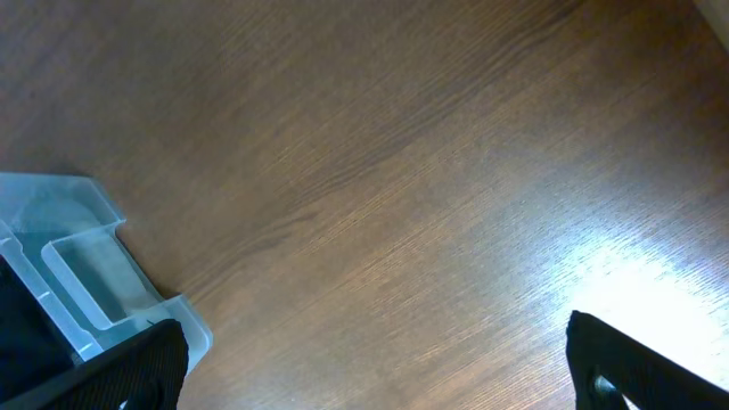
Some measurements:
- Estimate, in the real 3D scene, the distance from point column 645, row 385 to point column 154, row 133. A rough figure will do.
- 0.44 meters
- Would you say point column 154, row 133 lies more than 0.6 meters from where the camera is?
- No
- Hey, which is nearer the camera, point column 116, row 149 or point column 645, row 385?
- Point column 645, row 385
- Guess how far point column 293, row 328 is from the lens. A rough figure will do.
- 0.40 meters
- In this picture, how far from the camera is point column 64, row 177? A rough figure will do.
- 0.39 meters
